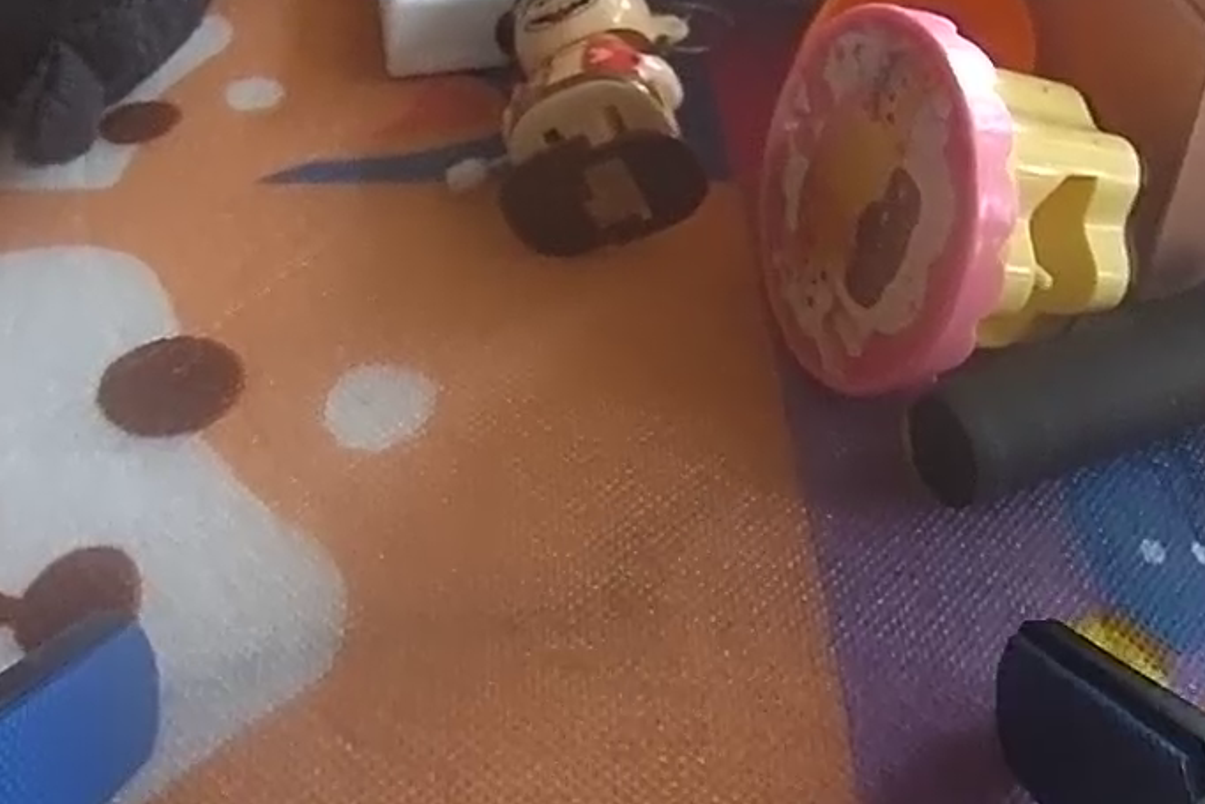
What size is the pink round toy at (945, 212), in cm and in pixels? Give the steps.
Real size ≈ 4.6 cm
Edge pixels: (927, 382), (964, 40)
Apparent size = √((964 - 927)² + (382 - 40)²) = 344 px
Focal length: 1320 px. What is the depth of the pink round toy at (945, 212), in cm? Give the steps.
Distance from the camera = focal length · real size / apparent size = 1320 · 4.6 / 344 = 17.7 cm
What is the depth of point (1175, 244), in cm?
20.2
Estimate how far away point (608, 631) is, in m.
0.16
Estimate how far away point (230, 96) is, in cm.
25.9
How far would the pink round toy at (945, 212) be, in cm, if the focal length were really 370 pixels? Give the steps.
Distance from the camera = focal length · real size / apparent size = 370 · 4.6 / 344 = 4.9 cm
